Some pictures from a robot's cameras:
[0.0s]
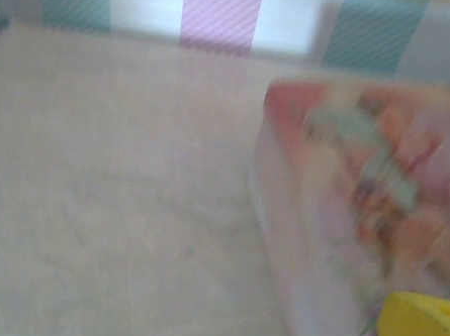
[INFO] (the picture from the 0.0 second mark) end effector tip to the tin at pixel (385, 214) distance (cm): 13
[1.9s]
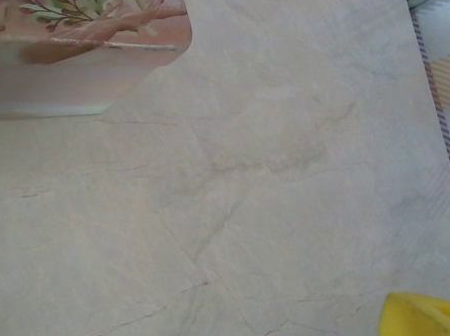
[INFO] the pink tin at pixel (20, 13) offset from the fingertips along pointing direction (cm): 8
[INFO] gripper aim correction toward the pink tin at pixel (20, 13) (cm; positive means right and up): -6, +6
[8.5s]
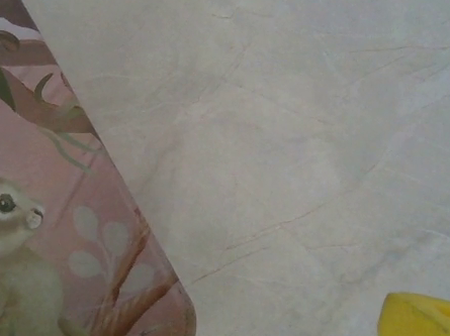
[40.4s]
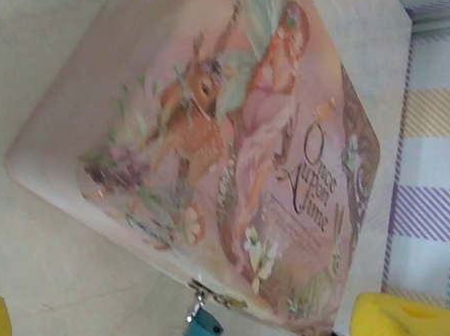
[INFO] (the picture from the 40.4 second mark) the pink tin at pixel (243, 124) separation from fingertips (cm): 12
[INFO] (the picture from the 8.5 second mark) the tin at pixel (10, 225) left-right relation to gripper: left
